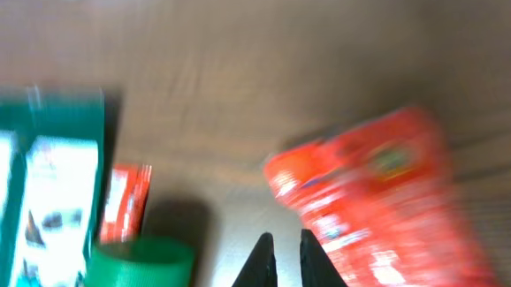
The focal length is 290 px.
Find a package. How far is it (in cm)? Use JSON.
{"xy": [125, 208], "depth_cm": 22.3}
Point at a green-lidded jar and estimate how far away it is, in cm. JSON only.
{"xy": [138, 268], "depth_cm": 16.4}
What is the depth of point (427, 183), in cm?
18.6
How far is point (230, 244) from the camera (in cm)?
21.5
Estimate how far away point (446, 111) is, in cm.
20.1
